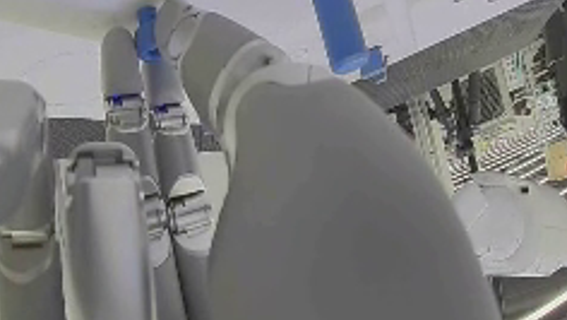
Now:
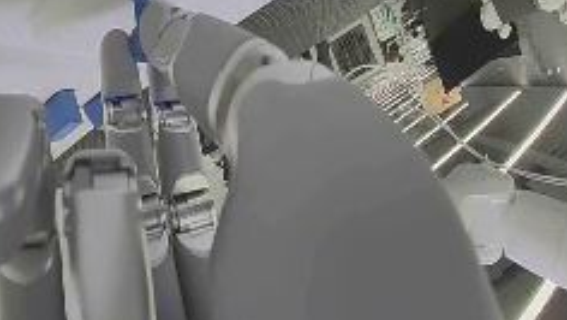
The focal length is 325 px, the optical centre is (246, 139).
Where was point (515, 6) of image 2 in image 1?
out of view
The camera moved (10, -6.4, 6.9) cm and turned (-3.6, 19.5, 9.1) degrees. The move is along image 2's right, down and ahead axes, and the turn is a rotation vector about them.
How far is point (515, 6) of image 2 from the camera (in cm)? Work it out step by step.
In image 1: out of view, so can't triangulate
Depth by eye ≈ 170.9 cm
